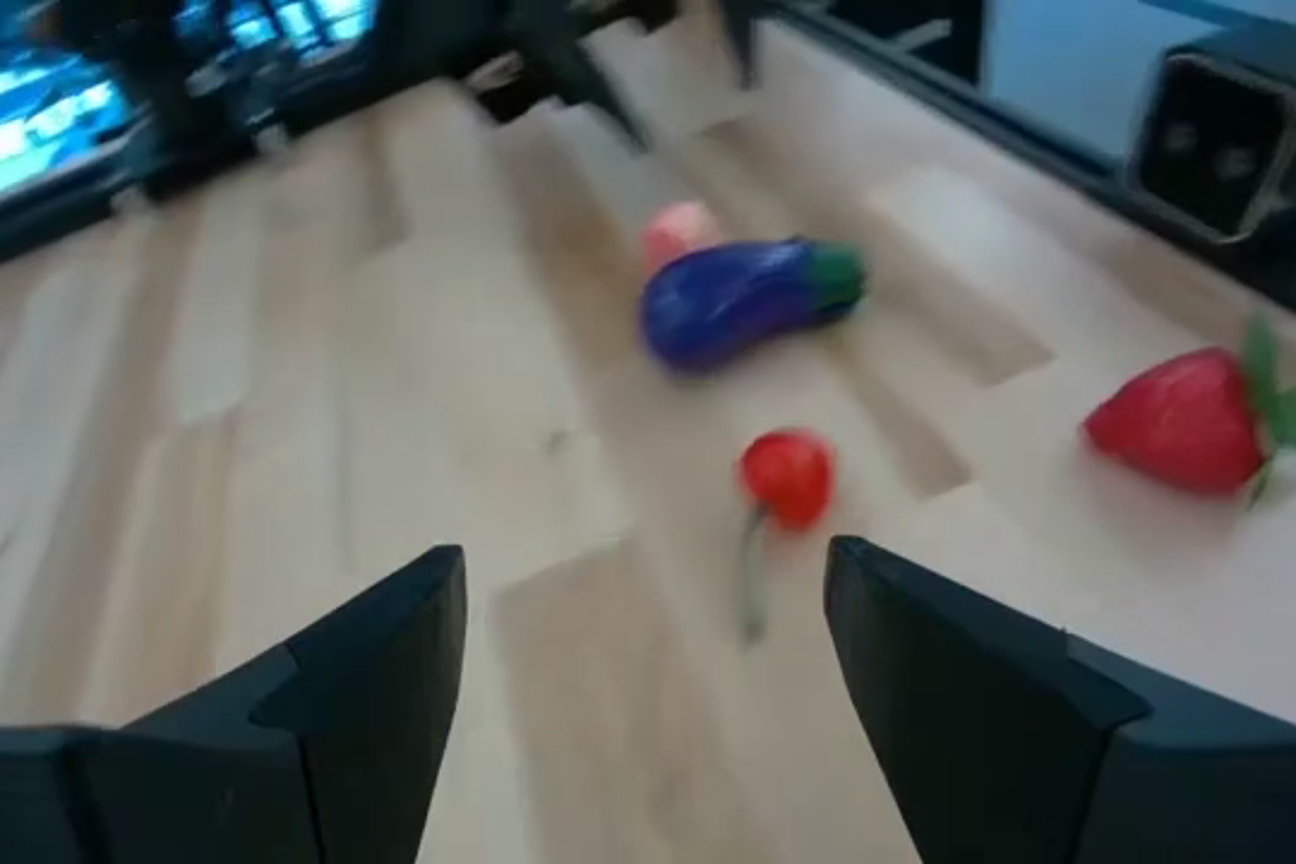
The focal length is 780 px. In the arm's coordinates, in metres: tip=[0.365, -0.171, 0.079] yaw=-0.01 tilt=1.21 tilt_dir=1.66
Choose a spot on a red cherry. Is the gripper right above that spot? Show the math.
Red cherry: pixel (788, 457)
Going straight down, the gripper lands at: (729, 829)
Offset right in the image ≈ 0.032 m
Offset up in the image ≈ 0.080 m
Image right, in the arm's axes = (cos(yaw), sin(yaw)) = (cos(-0.01), sin(-0.01)) = (1.000, -0.010)
Image up, in the arm's axes = (-sin(yaw), cos(yaw)) = (0.010, 1.000)
Move = offset right · image right + offset up · image up = 0.032 · (1.000, -0.010) + 0.080 · (0.010, 1.000) = (0.033, 0.080) m
Goal = tip + move = (0.365, -0.171) + (0.033, 0.080) = (0.398, -0.091) m
Distance to move = √(0.033² + 0.080²) = 0.087 m
Lined up (within 0.02 m)? 0.087 ≥ 0.02, so no
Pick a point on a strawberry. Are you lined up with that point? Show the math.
Strawberry: pixel (1198, 421)
Going straight down, the gripper lands at: (729, 829)
Offset right in the image ≈ 0.120 m
Offset up in the image ≈ 0.064 m
Image right, in the arm's axes = (cos(yaw), sin(yaw)) = (cos(-0.01), sin(-0.01)) = (1.000, -0.010)
Image up, in the arm's axes = (-sin(yaw), cos(yaw)) = (0.010, 1.000)
Move = offset right · image right + offset up · image up = 0.120 · (1.000, -0.010) + 0.064 · (0.010, 1.000) = (0.121, 0.063) m
Goal = tip + move = (0.365, -0.171) + (0.121, 0.063) = (0.486, -0.108) m
Distance to move = √(0.121² + 0.063²) = 0.136 m
Lined up (within 0.02 m)? 0.136 ≥ 0.02, so no
